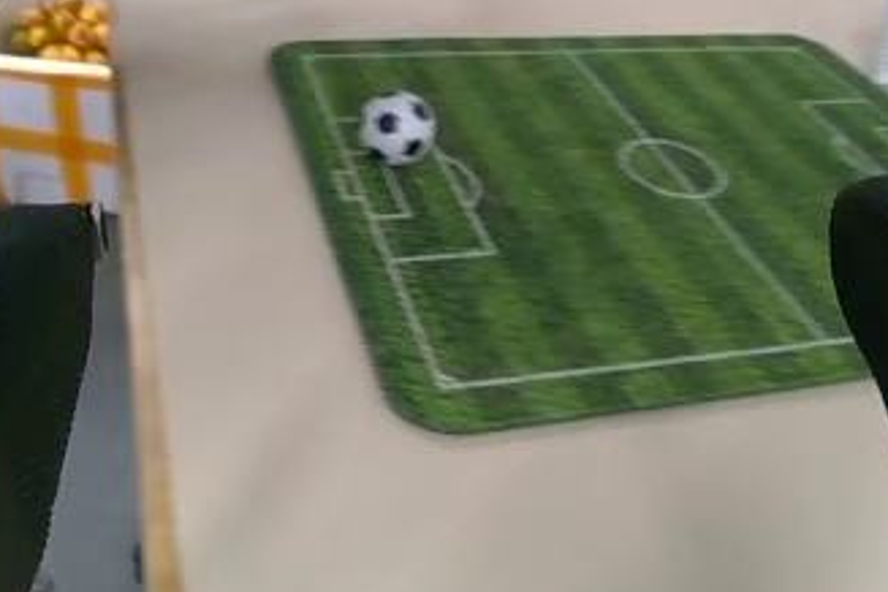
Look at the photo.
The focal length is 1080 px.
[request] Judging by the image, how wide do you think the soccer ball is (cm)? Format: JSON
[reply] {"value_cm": 2.2}
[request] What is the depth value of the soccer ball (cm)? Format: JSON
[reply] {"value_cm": 32.0}
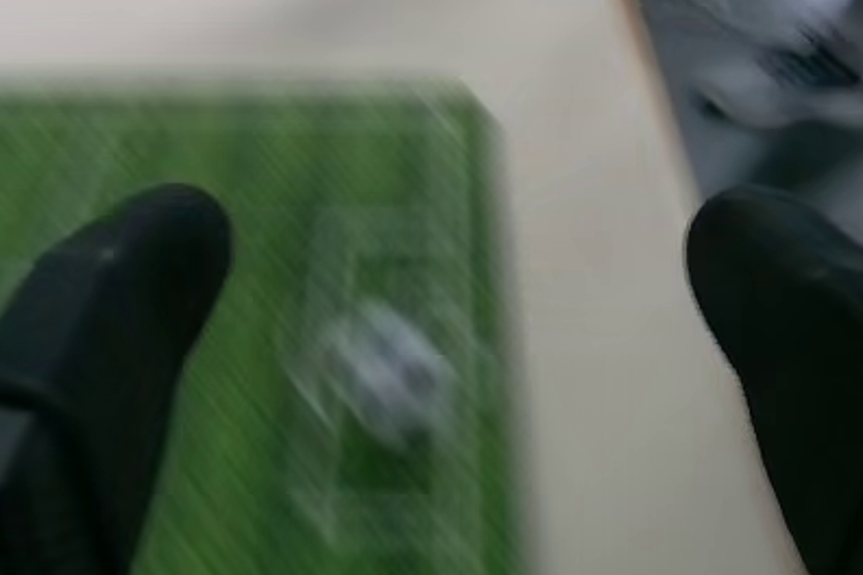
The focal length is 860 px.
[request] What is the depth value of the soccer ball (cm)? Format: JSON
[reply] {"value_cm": 19.0}
